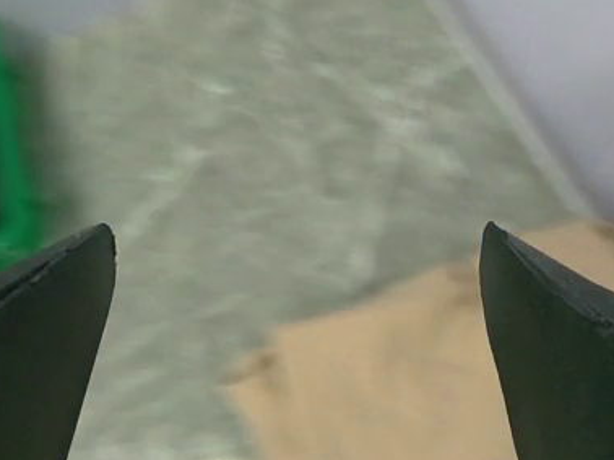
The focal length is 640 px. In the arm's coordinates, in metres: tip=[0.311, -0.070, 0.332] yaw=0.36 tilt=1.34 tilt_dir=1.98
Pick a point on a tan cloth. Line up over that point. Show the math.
Tan cloth: pixel (371, 403)
Spot straight below the gripper: (389, 389)
Offset right in the picture ≈ -0.011 m
Offset up in the picture ≈ -0.007 m
Picture right, in the arm's axes = (cos(yaw), sin(yaw)) = (cos(0.36), sin(0.36)) = (0.936, 0.352)
Picture up, in the arm's axes = (-sin(yaw), cos(yaw)) = (-0.352, 0.936)
Move = offset right × picture right + offset up × picture up = -0.011 × (0.936, 0.352) + (-0.007) × (-0.352, 0.936) = (-0.008, -0.010) m
New position = tip + move = (0.311, -0.070) + (-0.008, -0.010) = (0.303, -0.080) m
Distance to move = √((-0.008)² + (-0.010)²) = 0.013 m
Lined up before the move (within 0.02 m)? 0.013 < 0.02, so yes
